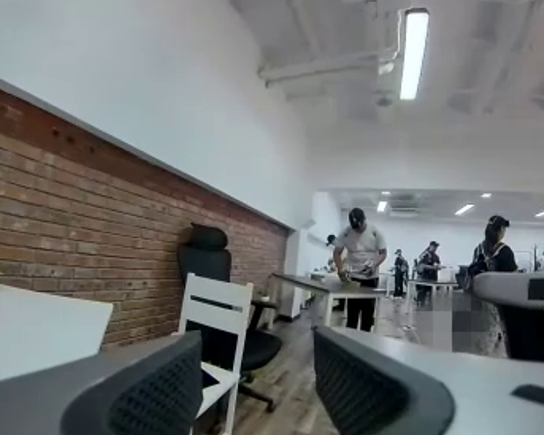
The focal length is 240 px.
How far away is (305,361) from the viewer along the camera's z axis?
208.3 centimetres

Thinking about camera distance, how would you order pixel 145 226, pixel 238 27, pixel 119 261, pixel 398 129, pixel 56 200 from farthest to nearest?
1. pixel 398 129
2. pixel 238 27
3. pixel 145 226
4. pixel 119 261
5. pixel 56 200

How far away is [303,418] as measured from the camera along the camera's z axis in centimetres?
121.6

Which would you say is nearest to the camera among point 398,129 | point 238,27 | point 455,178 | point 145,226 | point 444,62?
point 145,226

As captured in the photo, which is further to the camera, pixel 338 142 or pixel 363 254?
pixel 338 142

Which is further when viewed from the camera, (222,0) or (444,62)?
(444,62)

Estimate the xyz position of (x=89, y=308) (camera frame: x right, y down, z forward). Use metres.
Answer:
(-0.572, 0.295, 0.614)

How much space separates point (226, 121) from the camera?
5.596ft

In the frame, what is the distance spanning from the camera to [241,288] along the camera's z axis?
107.7 centimetres

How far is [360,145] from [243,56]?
7.551 ft

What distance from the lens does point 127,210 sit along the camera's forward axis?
1.136m

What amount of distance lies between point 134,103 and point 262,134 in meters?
1.466

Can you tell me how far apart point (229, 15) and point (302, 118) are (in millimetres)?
2009

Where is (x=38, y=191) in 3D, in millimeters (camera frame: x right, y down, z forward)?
(-933, -101, 712)

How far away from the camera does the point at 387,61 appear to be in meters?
1.755

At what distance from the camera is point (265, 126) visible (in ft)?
7.694

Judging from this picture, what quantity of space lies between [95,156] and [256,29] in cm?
193.8

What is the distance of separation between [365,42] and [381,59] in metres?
0.580

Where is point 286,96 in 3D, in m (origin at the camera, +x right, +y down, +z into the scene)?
(0.198, -1.558, 2.868)

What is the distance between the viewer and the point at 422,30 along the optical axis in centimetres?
143.9

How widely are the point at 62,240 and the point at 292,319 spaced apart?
124.69 inches

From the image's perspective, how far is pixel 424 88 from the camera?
8.518ft

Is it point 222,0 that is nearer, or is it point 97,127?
point 97,127
